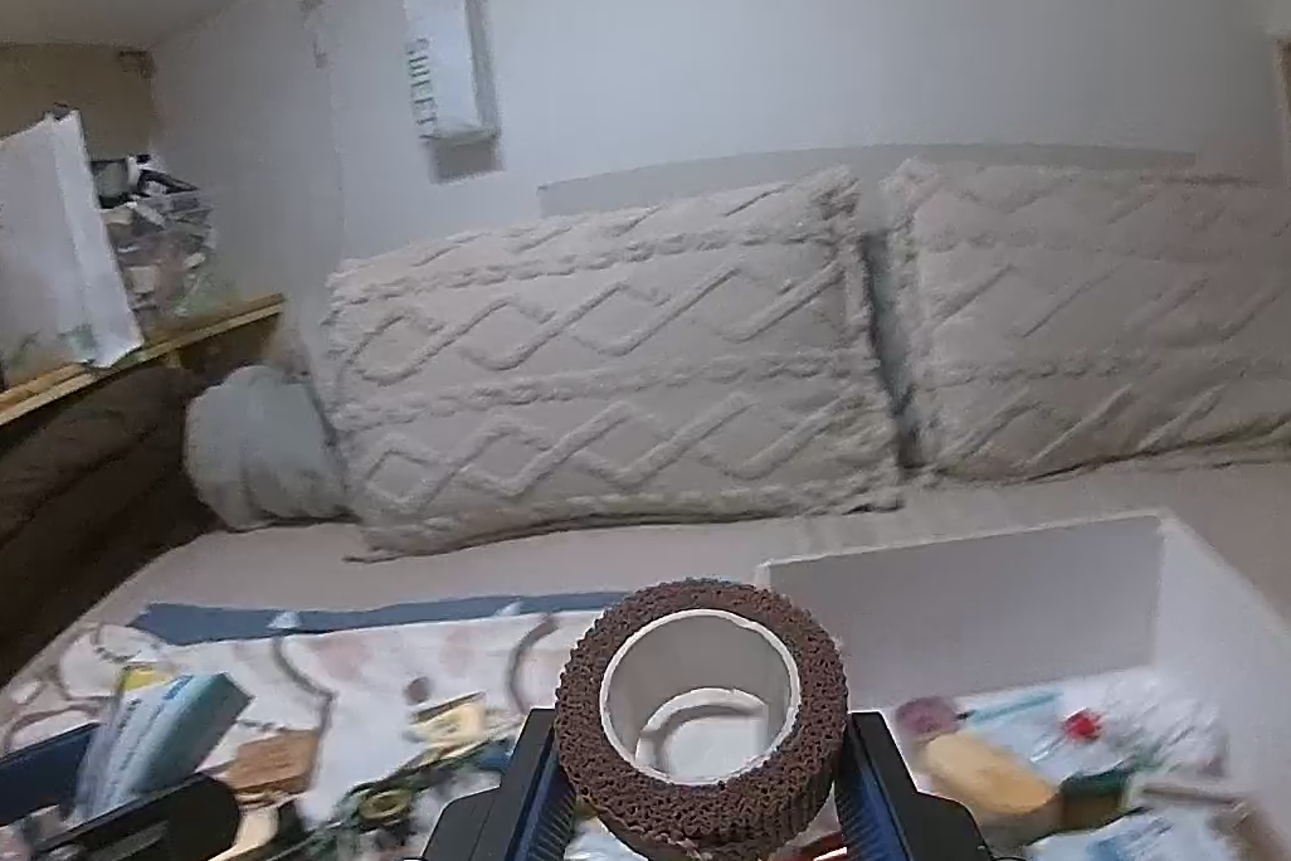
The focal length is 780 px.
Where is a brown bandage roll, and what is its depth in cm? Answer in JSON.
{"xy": [662, 642], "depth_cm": 11.9}
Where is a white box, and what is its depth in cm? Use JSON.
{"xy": [1089, 597], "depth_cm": 45.1}
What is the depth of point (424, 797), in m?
0.368
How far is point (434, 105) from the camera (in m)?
1.054
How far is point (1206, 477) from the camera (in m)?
0.754
